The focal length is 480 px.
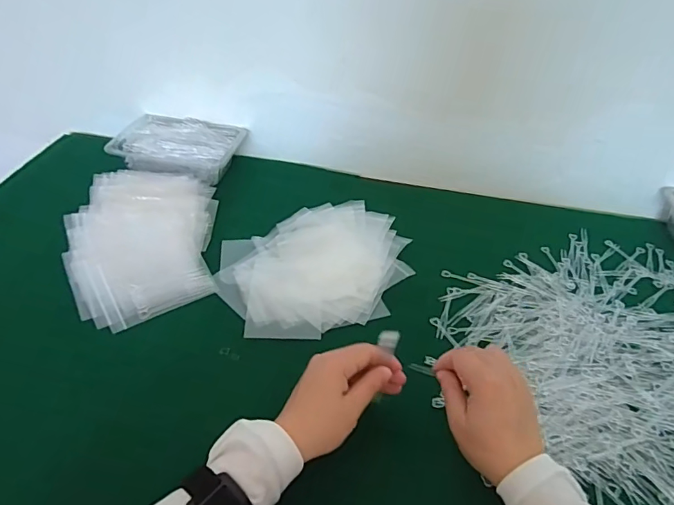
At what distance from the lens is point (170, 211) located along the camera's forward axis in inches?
23.54

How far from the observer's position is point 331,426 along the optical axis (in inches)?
15.57

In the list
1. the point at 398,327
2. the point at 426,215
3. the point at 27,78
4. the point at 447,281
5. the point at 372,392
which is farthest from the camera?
the point at 27,78

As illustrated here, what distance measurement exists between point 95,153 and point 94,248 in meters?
0.329

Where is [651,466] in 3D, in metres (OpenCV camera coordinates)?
(0.290, 0.197, 0.434)

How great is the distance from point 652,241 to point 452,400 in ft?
1.577

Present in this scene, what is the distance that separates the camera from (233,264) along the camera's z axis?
597 millimetres

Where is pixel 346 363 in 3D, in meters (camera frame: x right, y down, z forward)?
(0.009, 0.096, 0.418)

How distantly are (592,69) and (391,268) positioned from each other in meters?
0.420

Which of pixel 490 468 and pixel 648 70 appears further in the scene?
pixel 648 70

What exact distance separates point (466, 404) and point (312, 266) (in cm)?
26.2

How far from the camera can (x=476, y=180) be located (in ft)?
2.470

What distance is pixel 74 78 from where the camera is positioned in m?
1.055

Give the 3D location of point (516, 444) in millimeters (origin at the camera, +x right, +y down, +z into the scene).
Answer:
(138, 147, 365)

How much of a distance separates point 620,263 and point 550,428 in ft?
1.032

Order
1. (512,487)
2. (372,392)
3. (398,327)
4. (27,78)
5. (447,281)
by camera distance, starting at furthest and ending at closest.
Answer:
1. (27,78)
2. (447,281)
3. (398,327)
4. (372,392)
5. (512,487)

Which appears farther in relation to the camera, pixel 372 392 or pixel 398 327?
pixel 398 327

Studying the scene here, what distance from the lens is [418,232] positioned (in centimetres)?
64.9

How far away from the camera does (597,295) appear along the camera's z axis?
59.5 centimetres

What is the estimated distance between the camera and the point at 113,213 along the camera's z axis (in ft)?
1.909

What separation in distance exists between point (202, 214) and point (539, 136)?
0.509 metres

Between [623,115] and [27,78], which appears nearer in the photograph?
[623,115]

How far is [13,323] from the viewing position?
0.661m
